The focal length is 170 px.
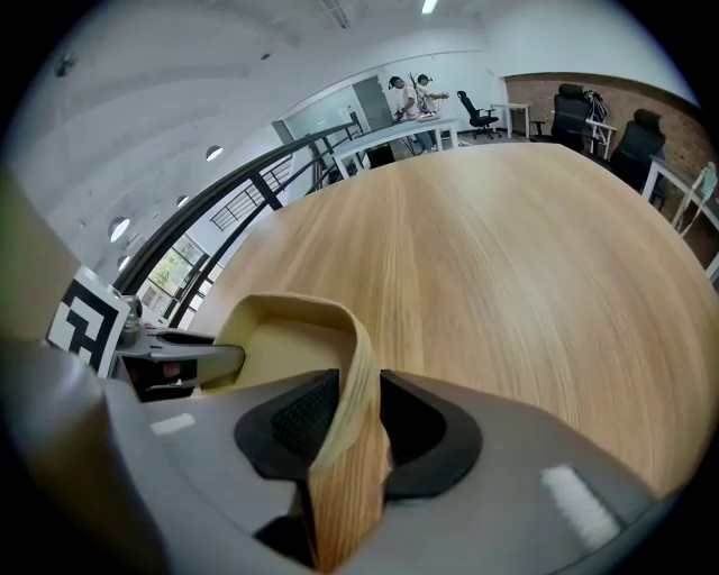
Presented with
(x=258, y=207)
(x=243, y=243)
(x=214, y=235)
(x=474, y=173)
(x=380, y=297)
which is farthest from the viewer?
(x=214, y=235)

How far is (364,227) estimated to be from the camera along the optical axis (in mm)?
273

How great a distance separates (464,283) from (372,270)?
10.5 centimetres

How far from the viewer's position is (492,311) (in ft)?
0.40

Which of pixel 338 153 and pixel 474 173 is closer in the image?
pixel 474 173

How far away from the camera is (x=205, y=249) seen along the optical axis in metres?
5.18

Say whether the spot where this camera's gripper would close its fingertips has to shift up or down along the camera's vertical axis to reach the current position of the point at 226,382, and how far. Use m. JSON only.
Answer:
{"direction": "down", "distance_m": 0.049}

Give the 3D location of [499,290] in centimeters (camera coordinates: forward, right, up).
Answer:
(12.9, 12.7, -0.2)

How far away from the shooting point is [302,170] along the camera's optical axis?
44.86 inches

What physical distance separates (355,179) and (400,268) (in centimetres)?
42.5

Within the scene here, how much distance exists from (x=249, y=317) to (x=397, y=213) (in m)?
0.25

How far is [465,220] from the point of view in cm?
19.6

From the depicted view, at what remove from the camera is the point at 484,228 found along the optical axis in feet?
0.57

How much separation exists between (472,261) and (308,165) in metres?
1.55

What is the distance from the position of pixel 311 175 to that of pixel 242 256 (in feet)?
13.52

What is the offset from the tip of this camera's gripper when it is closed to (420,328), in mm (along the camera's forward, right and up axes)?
(34, 59, 17)

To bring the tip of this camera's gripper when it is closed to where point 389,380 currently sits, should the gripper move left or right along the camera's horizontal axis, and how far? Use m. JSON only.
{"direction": "right", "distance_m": 0.022}

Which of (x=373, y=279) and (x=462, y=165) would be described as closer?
(x=373, y=279)

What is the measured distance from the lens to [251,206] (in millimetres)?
4977

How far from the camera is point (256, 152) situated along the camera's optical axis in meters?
3.70

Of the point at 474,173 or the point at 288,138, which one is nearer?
the point at 474,173

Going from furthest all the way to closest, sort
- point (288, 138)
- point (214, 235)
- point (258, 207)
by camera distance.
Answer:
point (214, 235) > point (288, 138) > point (258, 207)

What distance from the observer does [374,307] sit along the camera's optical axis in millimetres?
173

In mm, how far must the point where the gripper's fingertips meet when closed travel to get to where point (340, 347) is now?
31

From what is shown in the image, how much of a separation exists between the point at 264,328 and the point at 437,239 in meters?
0.22

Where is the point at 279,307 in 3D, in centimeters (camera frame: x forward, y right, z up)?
(15.3, -7.8, -1.9)

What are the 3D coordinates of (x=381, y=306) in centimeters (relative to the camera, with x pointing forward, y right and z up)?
(17.0, 2.1, -1.9)
